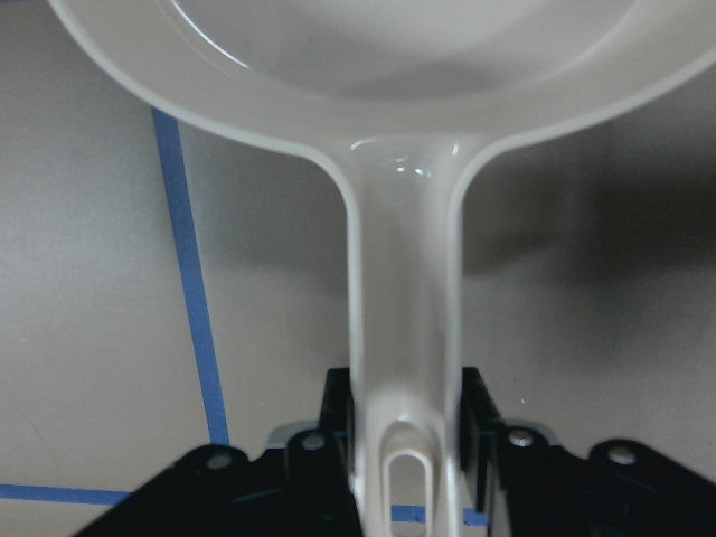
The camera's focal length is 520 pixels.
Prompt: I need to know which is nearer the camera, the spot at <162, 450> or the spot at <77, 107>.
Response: The spot at <77, 107>, by the look of it.

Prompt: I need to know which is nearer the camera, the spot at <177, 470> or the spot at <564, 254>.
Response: The spot at <177, 470>, by the look of it.

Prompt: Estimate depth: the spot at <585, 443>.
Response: Around 227 millimetres.

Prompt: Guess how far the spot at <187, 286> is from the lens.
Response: Somewhere near 223 millimetres.

